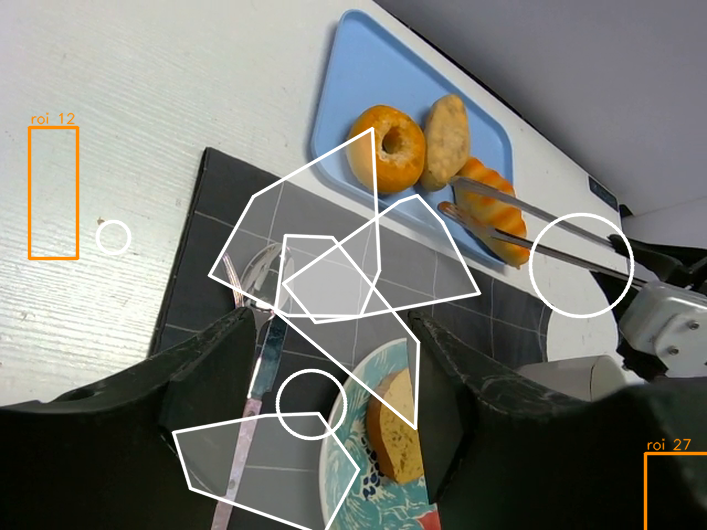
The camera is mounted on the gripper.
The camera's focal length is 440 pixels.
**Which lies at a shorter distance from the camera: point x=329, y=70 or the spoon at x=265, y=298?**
The spoon at x=265, y=298 is closer to the camera.

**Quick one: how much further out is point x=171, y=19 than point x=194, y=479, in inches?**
10.5 in behind.

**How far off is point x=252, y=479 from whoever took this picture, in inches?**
I'd say 12.0 in.

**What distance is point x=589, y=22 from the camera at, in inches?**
Roughly 21.8 in.

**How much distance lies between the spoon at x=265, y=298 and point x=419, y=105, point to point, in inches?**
I'd say 13.1 in.

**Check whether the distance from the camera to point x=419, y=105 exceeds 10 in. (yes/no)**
Yes

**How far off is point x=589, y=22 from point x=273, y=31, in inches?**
Roughly 16.4 in.

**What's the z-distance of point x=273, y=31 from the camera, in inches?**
Estimated at 16.5 in.

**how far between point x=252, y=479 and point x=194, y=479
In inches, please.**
Around 9.5 in, point to point.

